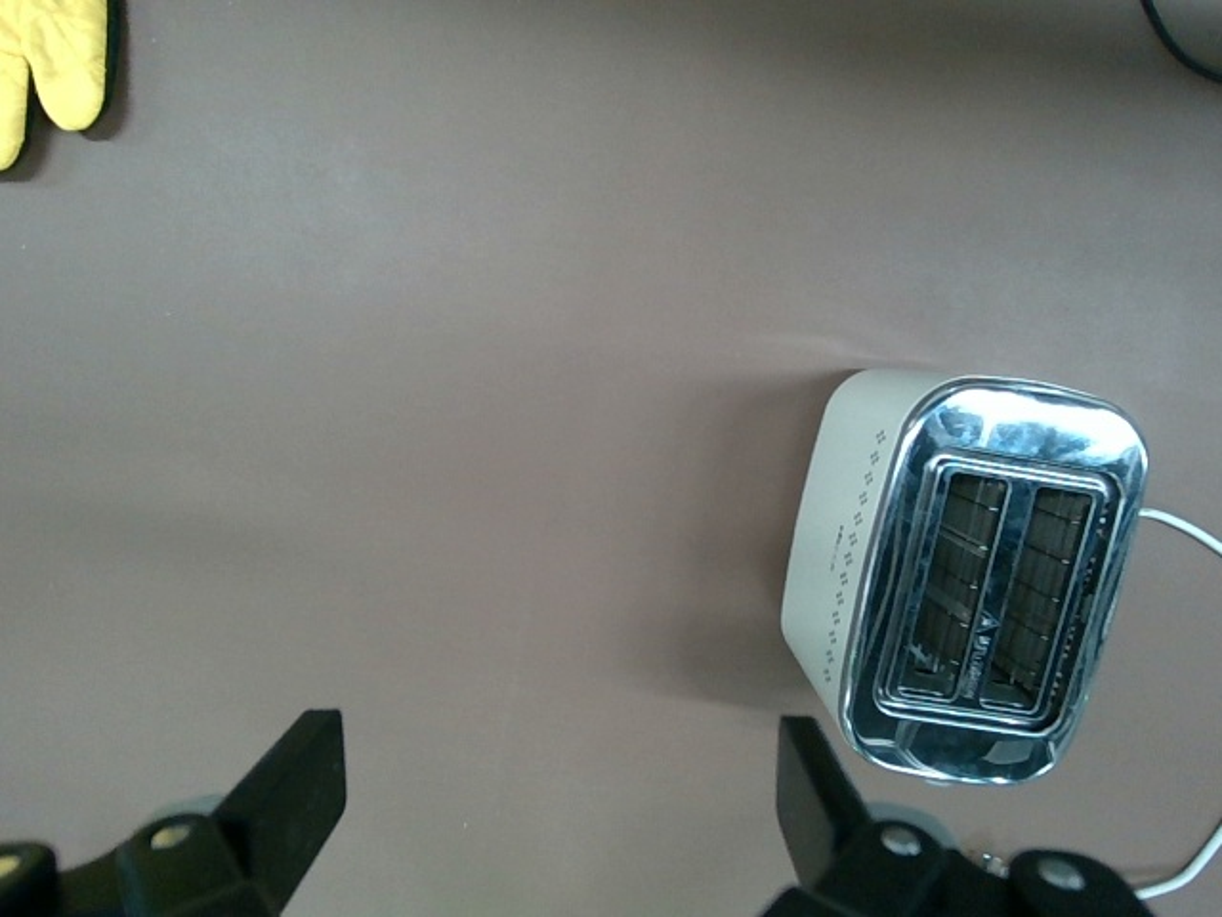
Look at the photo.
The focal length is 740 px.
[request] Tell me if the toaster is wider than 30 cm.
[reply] no
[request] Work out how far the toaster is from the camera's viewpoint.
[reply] The distance from the camera to the toaster comes out to 45.6 cm.
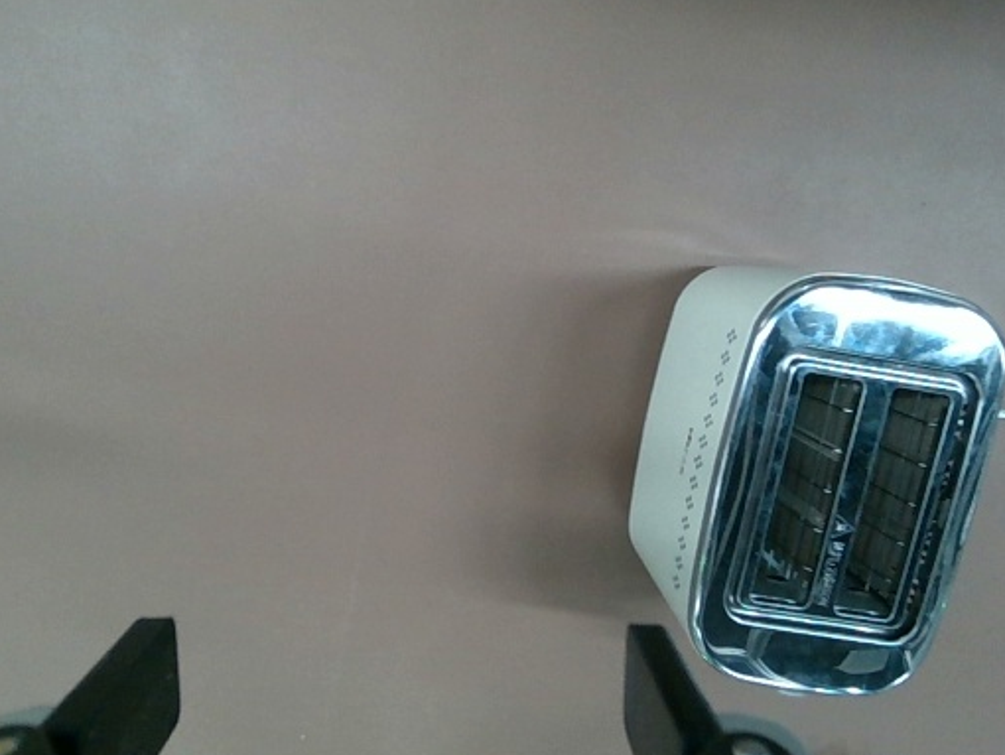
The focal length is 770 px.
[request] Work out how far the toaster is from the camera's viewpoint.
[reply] The distance from the camera to the toaster comes out to 45.5 cm.
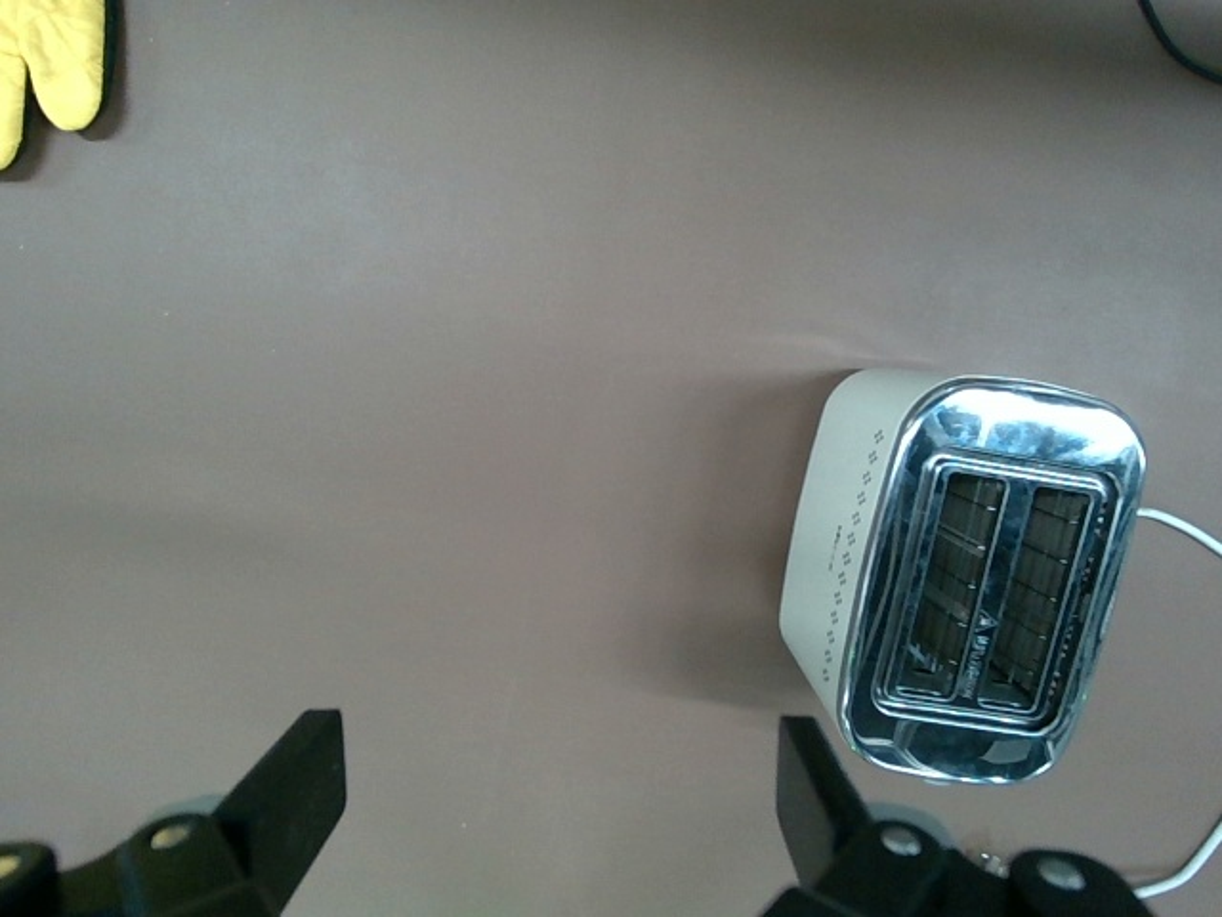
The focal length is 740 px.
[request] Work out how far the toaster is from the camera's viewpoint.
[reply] The distance from the camera to the toaster comes out to 44.9 cm.
